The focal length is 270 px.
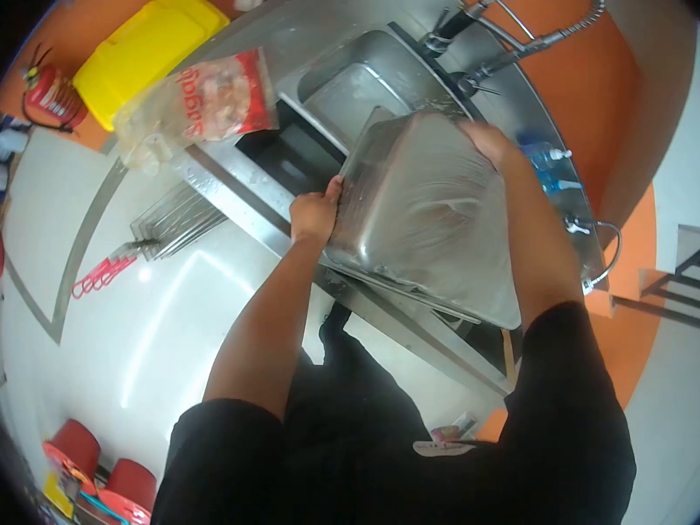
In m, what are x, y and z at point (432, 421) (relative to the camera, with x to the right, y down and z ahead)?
(0.653, 1.306, 1.846)

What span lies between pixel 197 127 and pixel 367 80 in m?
0.457

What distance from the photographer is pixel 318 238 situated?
1.347 ft

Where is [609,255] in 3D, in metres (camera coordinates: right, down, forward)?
(0.996, -0.034, 0.667)

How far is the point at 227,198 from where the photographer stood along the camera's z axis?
41.5cm

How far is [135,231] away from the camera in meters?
0.725

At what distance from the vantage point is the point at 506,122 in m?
0.578

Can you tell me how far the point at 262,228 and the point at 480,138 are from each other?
390 mm

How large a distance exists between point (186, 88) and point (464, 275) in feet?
1.919

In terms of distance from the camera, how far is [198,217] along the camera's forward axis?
91.4 cm

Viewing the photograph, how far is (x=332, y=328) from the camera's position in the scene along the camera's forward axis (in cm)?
118.7

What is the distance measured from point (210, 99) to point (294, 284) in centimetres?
36.3

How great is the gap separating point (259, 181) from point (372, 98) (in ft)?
1.265

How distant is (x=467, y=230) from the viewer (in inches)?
15.98

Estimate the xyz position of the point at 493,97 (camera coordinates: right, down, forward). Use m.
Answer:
(0.380, -0.455, 0.552)

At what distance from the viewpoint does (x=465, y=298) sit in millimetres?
439

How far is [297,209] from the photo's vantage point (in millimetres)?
423
